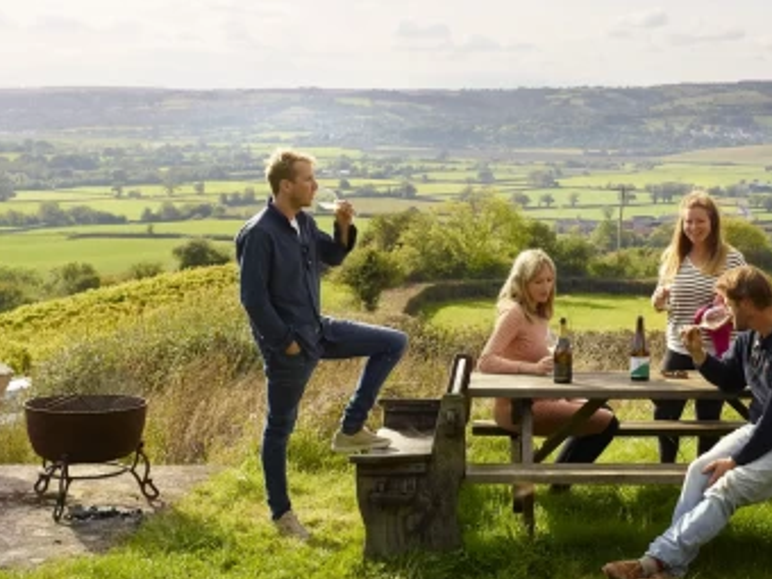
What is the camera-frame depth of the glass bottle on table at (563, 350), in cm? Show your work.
Opposite edges: (562, 317), (562, 383)
Real size across the line of sight ≈ 37.3 cm
Size in pixels = 383 - 317 = 66 px
Focal length ≈ 1160 px
Distance from the camera = focal length * real size / size in pixels = 1160 * 37.3 / 66 = 655.6 cm
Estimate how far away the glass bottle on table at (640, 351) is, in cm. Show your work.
Opposite edges: (639, 314), (639, 381)
Real size across the line of sight ≈ 39.1 cm
Size in pixels = 381 - 314 = 67 px
Distance from the camera = focal length * real size / size in pixels = 1160 * 39.1 / 67 = 677.0 cm
